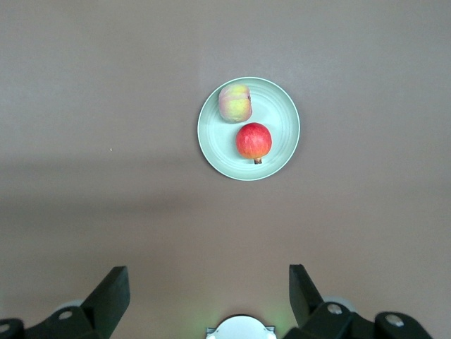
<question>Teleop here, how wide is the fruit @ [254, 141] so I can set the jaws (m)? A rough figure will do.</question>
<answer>0.07 m</answer>
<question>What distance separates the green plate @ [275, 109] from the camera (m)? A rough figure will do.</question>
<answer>0.60 m</answer>
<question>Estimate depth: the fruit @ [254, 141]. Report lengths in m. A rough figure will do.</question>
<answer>0.55 m</answer>
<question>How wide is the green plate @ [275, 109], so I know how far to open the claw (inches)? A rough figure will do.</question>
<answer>9 in</answer>
